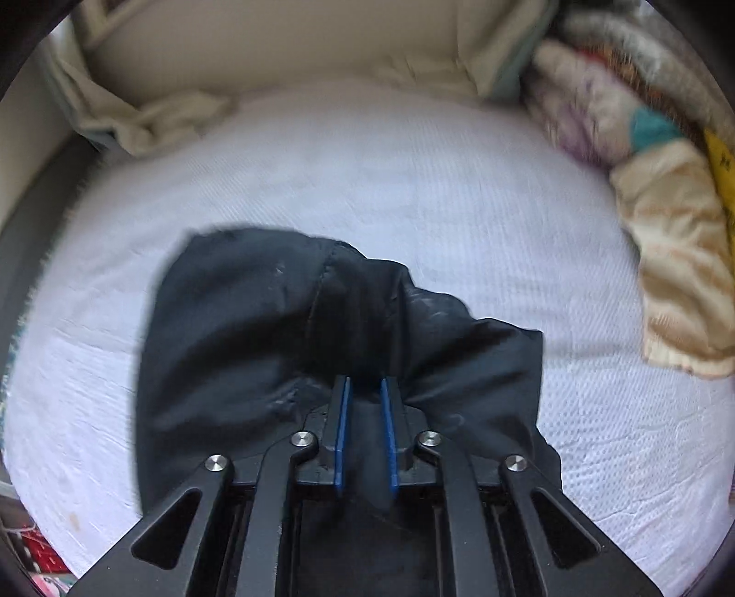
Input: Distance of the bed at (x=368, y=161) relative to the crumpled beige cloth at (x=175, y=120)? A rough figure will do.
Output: about 22 inches
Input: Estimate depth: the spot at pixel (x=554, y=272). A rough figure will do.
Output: about 10 inches
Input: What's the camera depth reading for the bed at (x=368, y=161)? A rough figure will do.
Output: about 14 inches
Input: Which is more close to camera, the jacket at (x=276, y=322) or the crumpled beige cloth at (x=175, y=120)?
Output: the jacket
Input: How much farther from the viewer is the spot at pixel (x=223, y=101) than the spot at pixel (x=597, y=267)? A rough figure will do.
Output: about 9 inches
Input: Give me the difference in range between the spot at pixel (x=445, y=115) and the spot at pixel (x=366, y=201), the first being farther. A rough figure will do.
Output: about 2 inches
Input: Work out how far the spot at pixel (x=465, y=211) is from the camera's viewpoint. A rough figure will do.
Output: about 12 inches
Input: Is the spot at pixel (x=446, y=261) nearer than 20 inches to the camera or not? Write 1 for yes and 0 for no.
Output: 1
